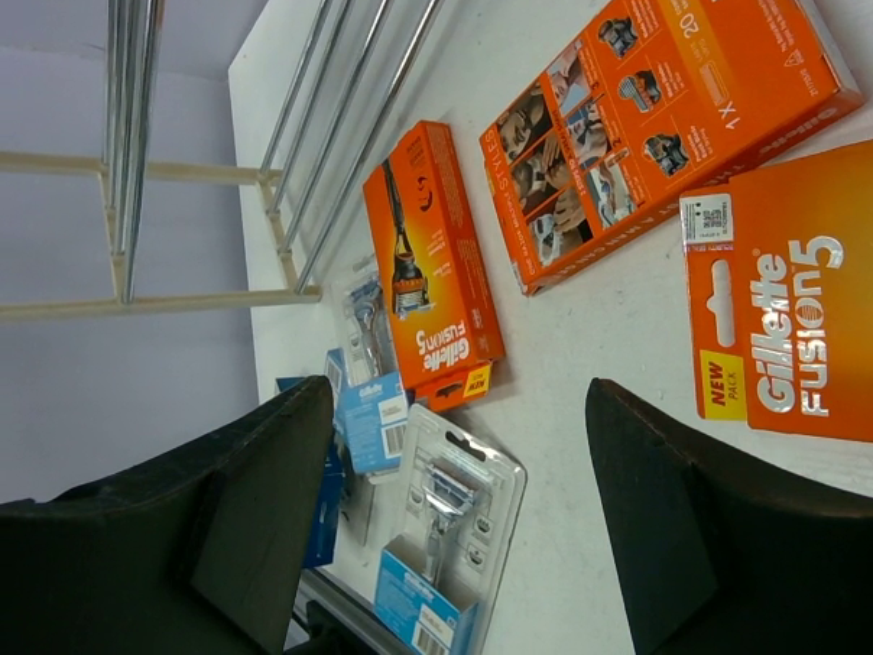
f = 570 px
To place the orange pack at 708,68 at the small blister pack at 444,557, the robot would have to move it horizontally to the left in the image.
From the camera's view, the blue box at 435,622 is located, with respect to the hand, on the left.
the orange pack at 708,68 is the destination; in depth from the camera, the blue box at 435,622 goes closer
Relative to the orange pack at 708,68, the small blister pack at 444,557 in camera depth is farther.
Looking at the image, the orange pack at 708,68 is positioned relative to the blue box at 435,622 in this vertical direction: up.
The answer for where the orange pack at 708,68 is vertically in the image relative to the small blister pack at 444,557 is up.
